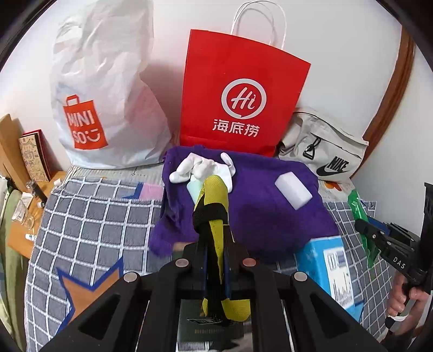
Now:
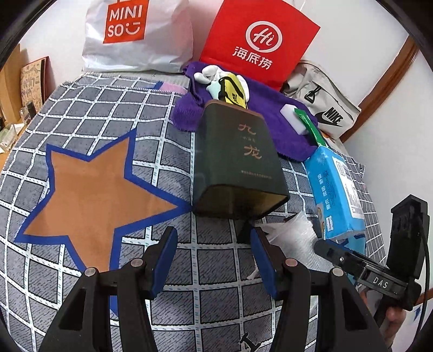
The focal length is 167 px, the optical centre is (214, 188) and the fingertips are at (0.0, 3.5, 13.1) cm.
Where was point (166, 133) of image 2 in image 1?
[147, 266]
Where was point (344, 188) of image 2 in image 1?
[331, 287]
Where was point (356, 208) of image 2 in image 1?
[345, 299]
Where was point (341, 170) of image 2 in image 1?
[332, 264]
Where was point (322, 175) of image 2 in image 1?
[310, 273]
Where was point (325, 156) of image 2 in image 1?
[314, 254]
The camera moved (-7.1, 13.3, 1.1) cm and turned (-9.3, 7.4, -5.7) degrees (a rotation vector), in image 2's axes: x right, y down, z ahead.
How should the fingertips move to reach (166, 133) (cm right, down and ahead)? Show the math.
Match in image 1: (147, 266)
Lens distortion: too large to triangulate
Depth ~ 19.6 cm
Right of the camera ~ -6.0 cm
Down from the camera ~ -6.9 cm
Offset = (right, down, depth) - fingertips = (-6.0, -6.9, 19.6) - (0.0, 3.5, 13.1) = (-6.0, -10.4, 6.5) cm
Between the fingers? no
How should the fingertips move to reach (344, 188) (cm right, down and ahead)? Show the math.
Match in image 1: (331, 287)
Lens distortion: too large to triangulate
Depth ~ 20.5 cm
Right of the camera ~ 20.9 cm
Down from the camera ~ 0.1 cm
Offset = (right, down, depth) - fingertips = (20.9, 0.1, 20.5) - (0.0, 3.5, 13.1) = (20.9, -3.4, 7.4) cm
Between the fingers? no
